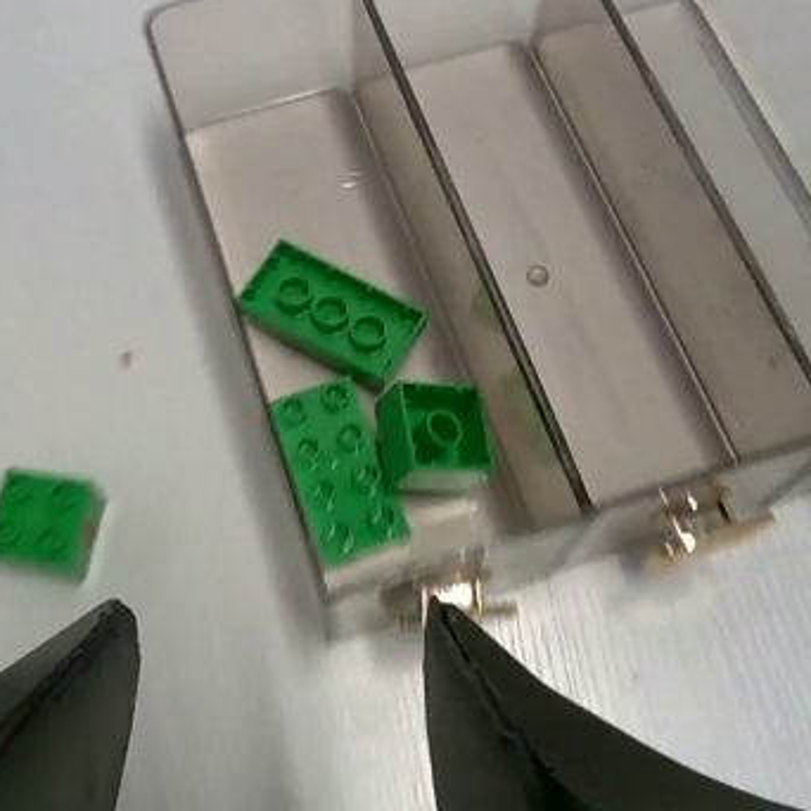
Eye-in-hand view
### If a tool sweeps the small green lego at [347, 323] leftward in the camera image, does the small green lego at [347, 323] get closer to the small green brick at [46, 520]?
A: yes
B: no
A: yes

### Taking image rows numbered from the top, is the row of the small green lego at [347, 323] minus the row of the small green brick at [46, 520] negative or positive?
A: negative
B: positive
A: negative

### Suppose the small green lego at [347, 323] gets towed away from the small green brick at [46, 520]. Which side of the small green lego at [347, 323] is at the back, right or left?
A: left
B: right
A: left

